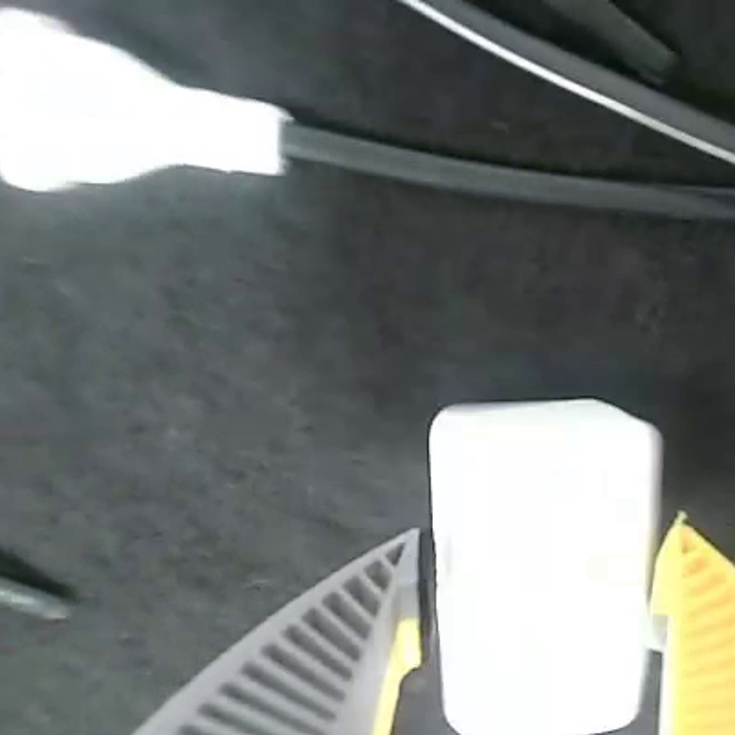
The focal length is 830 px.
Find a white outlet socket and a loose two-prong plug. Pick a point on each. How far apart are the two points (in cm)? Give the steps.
White outlet socket: at (545, 570), depth ≈ 11.8 cm
Loose two-prong plug: at (109, 120), depth ≈ 12.9 cm
Offset across the image ≈ 9.5 cm
Depth offset = 12.9 - 11.8 = 1.1 cm
Straight-line distance = √(offset across the image² + depth offset²) = √(9.5² + 1.1²) = 9.6 cm
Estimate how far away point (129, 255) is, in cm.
14.2
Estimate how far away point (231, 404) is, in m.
0.15
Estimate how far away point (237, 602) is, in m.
0.16
